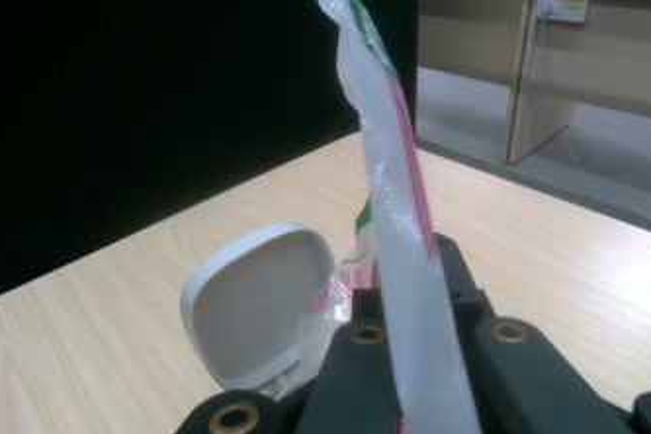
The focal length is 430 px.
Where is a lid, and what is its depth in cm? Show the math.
Pixel: (253, 286)
Opposite edges: (193, 346), (332, 262)
Size in pixels = √((332 − 193)² + (346 − 262)²) = 162 px
True size ≈ 7.4 cm
Distance = focal length × true size ÷ size in pixels = 430 × 7.4 ÷ 162 = 19.6 cm
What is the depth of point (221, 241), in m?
0.480
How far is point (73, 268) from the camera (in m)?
0.456
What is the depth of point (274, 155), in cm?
89.0
